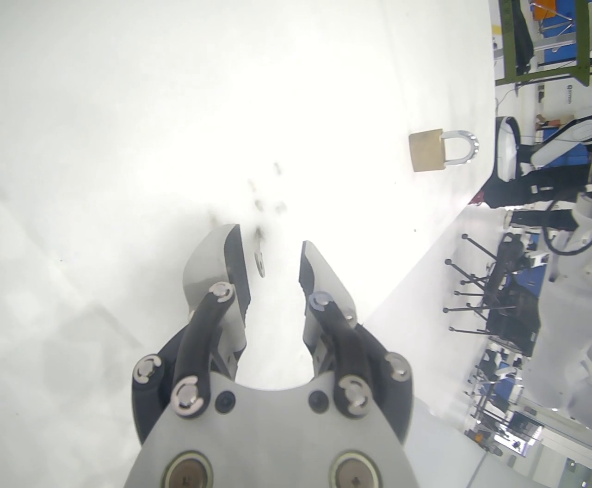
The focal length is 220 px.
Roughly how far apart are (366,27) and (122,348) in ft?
0.971

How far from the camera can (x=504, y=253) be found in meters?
2.276

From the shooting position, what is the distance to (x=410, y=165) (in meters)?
0.258

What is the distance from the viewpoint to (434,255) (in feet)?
6.197

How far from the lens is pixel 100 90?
0.091 metres

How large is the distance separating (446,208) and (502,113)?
3.389m

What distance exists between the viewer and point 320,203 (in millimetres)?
182

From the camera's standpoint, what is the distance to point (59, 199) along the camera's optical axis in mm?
91

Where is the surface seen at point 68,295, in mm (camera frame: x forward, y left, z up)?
(99, 100, -23)

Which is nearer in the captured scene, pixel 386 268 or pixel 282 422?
pixel 282 422

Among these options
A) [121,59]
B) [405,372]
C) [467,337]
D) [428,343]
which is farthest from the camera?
[467,337]

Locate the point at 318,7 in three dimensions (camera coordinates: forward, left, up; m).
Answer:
(0.145, -0.028, 0.170)

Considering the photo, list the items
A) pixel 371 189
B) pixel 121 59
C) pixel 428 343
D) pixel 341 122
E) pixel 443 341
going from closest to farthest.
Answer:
pixel 121 59 < pixel 341 122 < pixel 371 189 < pixel 428 343 < pixel 443 341

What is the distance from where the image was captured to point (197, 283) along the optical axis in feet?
0.312

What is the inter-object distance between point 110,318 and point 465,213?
9.297 feet

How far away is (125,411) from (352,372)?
0.460 feet

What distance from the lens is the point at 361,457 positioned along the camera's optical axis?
4.7cm

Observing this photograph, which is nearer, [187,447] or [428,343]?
[187,447]

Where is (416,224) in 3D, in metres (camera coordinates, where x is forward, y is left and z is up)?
(0.295, -0.186, 0.029)

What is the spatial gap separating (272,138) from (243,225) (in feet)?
0.200

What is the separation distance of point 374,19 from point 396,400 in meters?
0.275

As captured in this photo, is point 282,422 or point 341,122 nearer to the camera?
point 282,422

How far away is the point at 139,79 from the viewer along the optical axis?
3.88 inches
